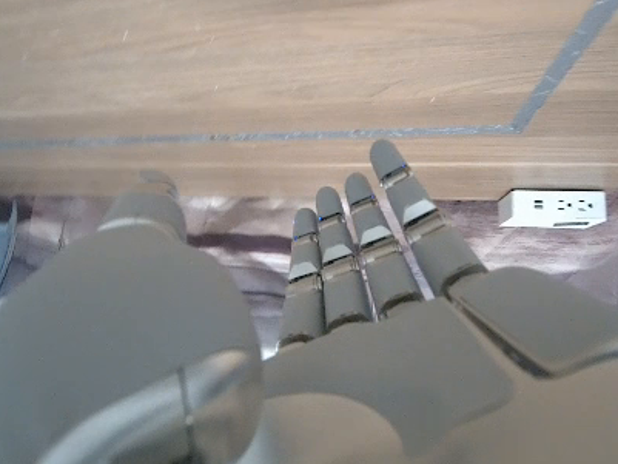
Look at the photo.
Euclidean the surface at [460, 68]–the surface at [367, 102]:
95 mm
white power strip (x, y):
[552, 205]
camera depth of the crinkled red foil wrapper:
not in view
